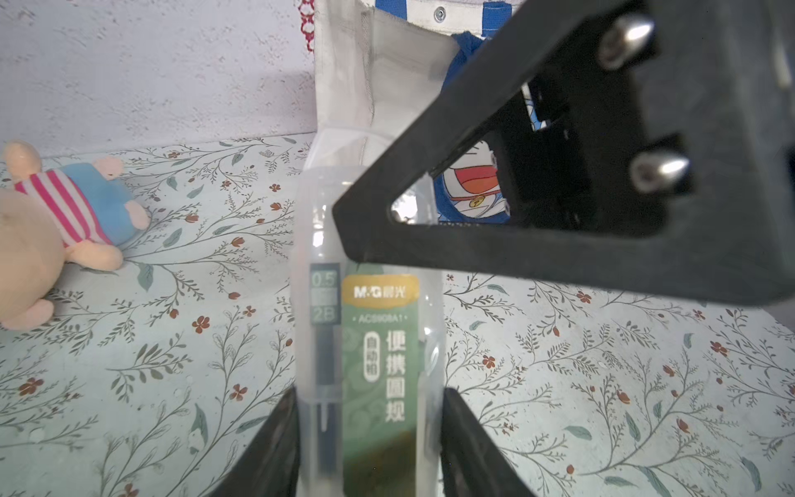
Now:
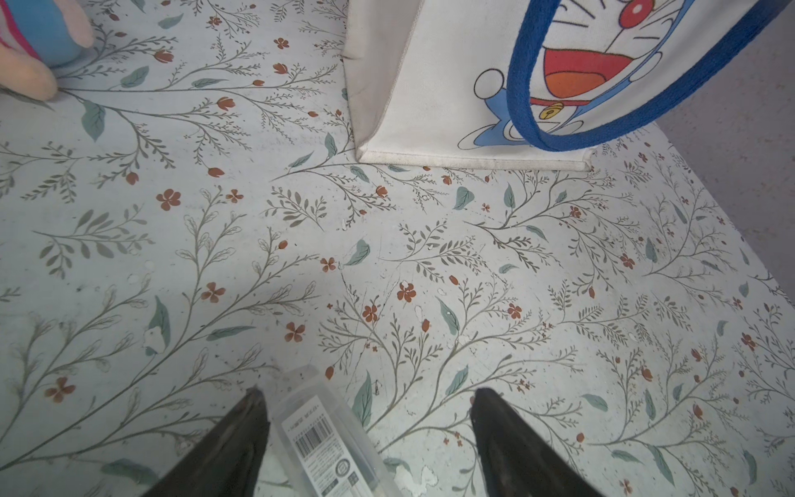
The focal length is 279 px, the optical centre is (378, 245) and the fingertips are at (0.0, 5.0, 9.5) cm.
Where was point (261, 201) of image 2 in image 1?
[269, 310]
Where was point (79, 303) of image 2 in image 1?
[139, 420]
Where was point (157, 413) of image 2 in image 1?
out of view
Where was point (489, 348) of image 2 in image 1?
[471, 398]
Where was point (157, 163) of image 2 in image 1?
[191, 298]
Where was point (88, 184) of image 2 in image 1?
[143, 324]
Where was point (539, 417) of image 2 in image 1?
[527, 456]
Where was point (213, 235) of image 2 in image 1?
[235, 345]
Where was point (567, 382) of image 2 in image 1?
[548, 417]
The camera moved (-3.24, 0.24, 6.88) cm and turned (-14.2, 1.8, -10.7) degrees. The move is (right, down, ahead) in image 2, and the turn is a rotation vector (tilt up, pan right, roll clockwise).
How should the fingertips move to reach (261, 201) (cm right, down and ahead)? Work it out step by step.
In image 1: (269, 310)
Lens distortion: small, but non-square pixels can throw off triangulation
Depth ≈ 23.1 cm
Right of the camera ≈ -9.7 cm
Down from the camera ≈ -3.4 cm
Offset = (right, down, depth) - fingertips = (-9.7, -3.4, 23.1) - (0.0, 5.0, 9.5) = (-9.7, -8.4, 13.6) cm
Would closing now pinch that exact spot? no
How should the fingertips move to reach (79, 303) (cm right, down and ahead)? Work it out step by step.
In image 1: (139, 420)
Lens distortion: small
With the camera's turn undone = (139, 420) rotated by (14.2, -1.8, 10.7) degrees = (127, 296)
Disparity in x = 127 - 79 = 48 px
Pixels from centre = 127 - 378 = -251 px
Depth = (focal length * move right - pixels from centre * move ahead) / disparity = (279 * (-3.24) - (-251) * 6.88) / 48 = (-903.96 - (-1726.88)) / 48 = 822.92 / 48 = 17.1 cm
Right of the camera ≈ -18.4 cm
Down from the camera ≈ 3.4 cm
Offset = (right, down, depth) - fingertips = (-18.4, 3.4, 17.1) - (0.0, 5.0, 9.5) = (-18.4, -1.6, 7.6) cm
Would closing now pinch that exact spot? no
